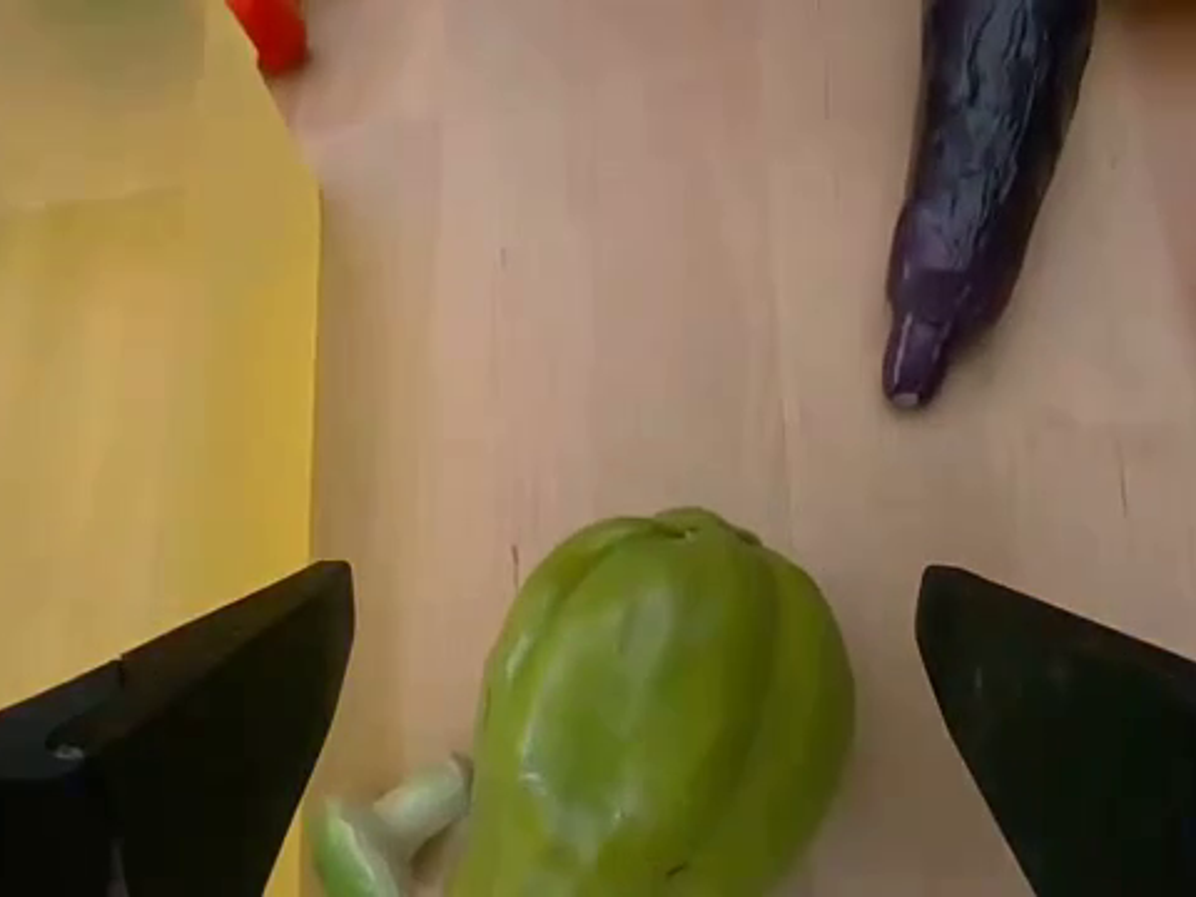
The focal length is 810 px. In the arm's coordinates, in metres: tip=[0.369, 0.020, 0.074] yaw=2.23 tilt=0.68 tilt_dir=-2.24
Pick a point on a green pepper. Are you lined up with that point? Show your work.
Green pepper: at (664, 711)
Spot straight below the gripper: (662, 620)
Gap right in the image ≈ -0.001 m
Gap up in the image ≈ -0.014 m
Image right, in the arm's axes = (cos(yaw), sin(yaw)) = (cos(2.23), sin(2.23)) = (-0.612, 0.790)
Image up, in the arm's axes = (-sin(yaw), cos(yaw)) = (-0.790, -0.612)
Move = gap right × image right + gap up × image up = -0.001 × (-0.612, 0.790) + (-0.014) × (-0.790, -0.612) = (0.012, 0.008) m
New position = tip + move = (0.369, 0.020) + (0.012, 0.008) = (0.381, 0.028) m
Length of the move = √(0.012² + 0.008²) = 0.014 m
Lined up (within 0.02 m)? 0.014 < 0.02, so yes
